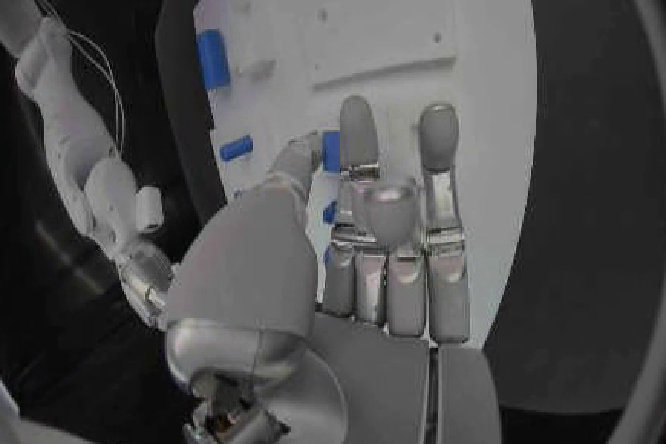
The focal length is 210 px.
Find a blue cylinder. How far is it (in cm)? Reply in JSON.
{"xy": [212, 51], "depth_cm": 21.2}
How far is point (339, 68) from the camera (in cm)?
14.4
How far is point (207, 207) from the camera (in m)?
0.49
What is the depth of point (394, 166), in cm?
14.2
